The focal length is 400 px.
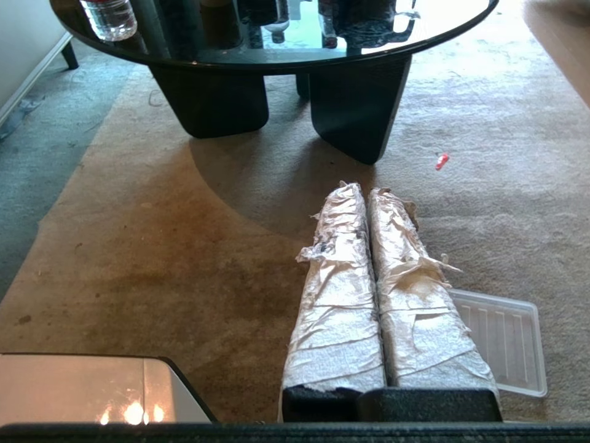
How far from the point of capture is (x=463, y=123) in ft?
3.75

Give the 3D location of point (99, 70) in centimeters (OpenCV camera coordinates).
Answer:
(-69.7, -54.2, 148.3)

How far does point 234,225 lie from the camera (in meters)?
0.95

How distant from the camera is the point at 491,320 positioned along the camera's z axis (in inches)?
29.07

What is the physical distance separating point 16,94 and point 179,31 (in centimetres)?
68.0

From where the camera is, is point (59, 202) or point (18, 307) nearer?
point (18, 307)

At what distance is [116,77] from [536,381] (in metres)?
1.52

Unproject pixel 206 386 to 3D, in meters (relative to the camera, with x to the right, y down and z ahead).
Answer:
(-0.156, 0.293, 0.718)

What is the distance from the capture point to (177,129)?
4.002 ft

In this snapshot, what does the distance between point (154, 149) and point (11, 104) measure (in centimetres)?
34.8

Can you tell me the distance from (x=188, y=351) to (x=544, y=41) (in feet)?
5.42

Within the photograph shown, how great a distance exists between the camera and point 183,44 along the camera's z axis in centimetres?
63.3

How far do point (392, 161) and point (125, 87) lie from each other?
945 millimetres

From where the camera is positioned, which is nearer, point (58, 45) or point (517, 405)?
point (517, 405)

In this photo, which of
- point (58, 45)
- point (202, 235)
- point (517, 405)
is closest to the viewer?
point (517, 405)

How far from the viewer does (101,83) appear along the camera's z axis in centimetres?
141.9

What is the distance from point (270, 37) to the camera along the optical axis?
63.5 centimetres

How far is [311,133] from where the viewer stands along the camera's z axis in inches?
45.52

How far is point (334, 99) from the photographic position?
0.99 m

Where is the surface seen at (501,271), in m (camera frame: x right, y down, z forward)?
(0.443, 0.108, 0.810)

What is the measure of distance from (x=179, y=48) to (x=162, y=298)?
1.598 ft

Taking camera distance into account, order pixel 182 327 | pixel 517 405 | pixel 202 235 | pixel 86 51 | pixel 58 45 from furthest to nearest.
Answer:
1. pixel 86 51
2. pixel 58 45
3. pixel 202 235
4. pixel 182 327
5. pixel 517 405
